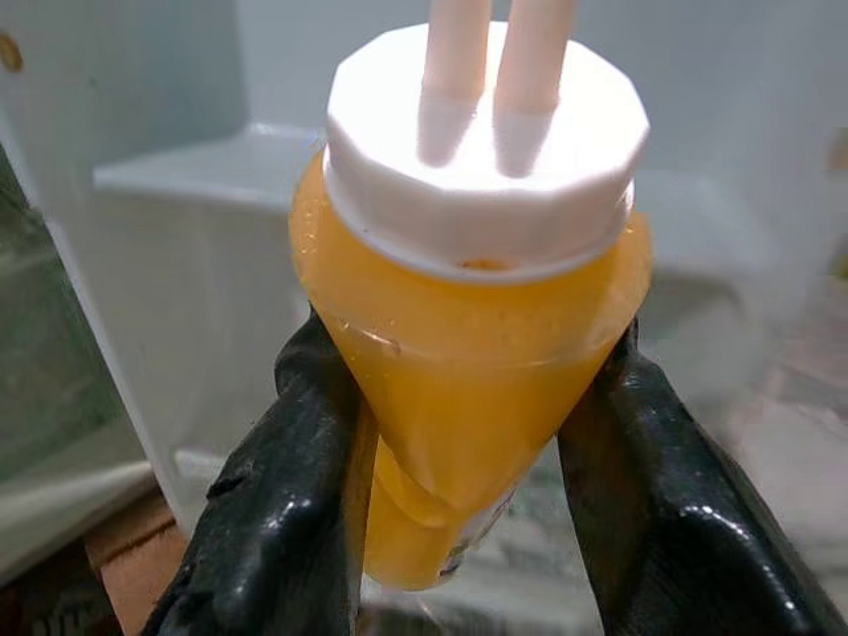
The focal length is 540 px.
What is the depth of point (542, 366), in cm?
6.0
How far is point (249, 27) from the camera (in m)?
0.25
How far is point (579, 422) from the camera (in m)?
0.08
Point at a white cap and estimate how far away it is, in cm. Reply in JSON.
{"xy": [481, 155], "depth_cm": 5.6}
